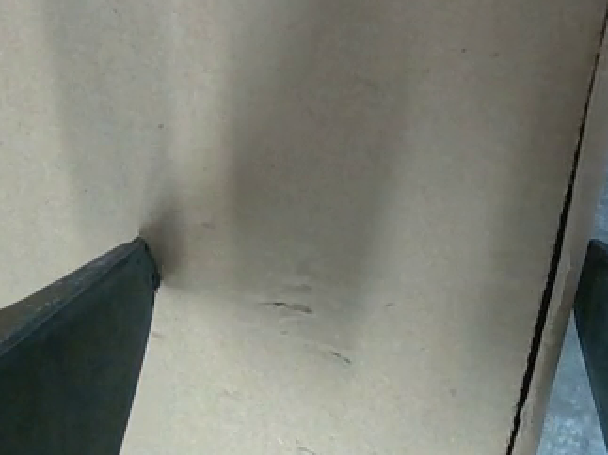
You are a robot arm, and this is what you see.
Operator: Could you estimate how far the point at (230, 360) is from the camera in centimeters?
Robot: 16.7cm
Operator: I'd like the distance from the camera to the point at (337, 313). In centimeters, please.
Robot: 15.0cm
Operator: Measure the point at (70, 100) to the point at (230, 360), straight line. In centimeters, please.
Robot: 6.5cm
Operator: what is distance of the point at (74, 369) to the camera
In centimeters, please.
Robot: 11.3cm
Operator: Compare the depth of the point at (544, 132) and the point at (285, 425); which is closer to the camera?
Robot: The point at (544, 132)
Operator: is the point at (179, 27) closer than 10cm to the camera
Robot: No
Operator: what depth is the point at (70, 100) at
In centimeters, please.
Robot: 14.4cm
